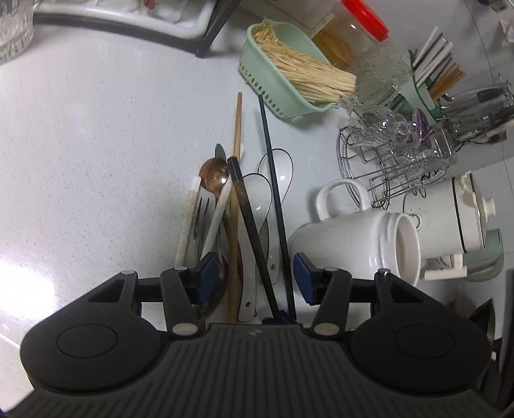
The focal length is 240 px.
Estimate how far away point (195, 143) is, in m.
0.23
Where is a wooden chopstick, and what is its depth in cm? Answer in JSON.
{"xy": [238, 129], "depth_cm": 25.1}
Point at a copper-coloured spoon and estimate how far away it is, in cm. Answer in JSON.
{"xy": [214, 175], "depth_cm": 21.8}
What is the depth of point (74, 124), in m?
0.16
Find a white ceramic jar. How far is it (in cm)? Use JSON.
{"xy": [362, 244], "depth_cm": 17.7}
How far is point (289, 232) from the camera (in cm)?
26.7
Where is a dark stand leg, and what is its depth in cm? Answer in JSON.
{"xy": [218, 29], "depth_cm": 21.8}
